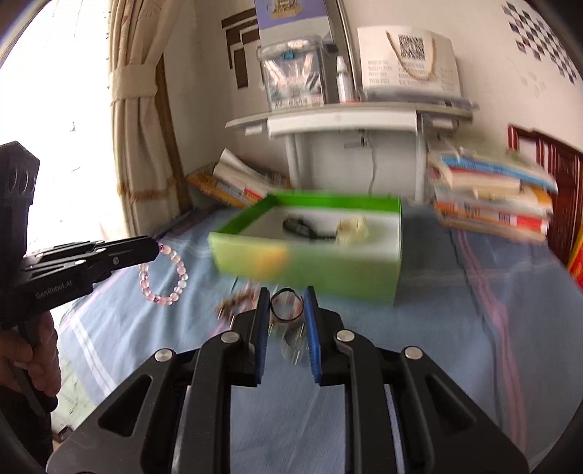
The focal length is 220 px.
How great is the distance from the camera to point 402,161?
0.54m

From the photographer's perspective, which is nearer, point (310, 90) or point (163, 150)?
point (310, 90)

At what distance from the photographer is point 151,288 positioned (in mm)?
346

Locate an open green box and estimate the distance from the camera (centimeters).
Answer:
(328, 272), 26.4 centimeters

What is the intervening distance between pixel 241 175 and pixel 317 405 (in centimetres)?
53.0

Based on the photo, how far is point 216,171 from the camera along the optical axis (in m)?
0.56

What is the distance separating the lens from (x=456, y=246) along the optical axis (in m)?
0.32

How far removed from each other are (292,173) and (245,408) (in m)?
0.56

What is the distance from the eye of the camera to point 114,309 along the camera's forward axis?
299 mm

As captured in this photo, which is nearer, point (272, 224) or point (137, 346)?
point (137, 346)

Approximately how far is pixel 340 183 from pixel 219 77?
537 millimetres

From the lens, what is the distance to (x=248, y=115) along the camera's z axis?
62.5 cm

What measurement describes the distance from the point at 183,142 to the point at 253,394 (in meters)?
0.65

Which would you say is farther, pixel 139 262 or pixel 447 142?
pixel 447 142

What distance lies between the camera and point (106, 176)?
0.42m

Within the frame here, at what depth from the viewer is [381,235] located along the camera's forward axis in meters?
0.37

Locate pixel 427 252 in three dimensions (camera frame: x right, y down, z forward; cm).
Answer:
(23.7, 2.6, 32.8)

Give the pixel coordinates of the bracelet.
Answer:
(164, 278)

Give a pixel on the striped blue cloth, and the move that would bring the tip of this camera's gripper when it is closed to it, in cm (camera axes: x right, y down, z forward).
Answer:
(455, 328), offset (19.5, 7.1, 6.4)

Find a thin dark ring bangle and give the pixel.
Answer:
(286, 306)

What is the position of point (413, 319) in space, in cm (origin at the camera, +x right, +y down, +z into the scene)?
(15.0, 9.8, 22.5)

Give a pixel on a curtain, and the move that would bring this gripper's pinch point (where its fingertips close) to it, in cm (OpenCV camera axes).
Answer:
(139,109), offset (-35.9, -34.2, 25.4)
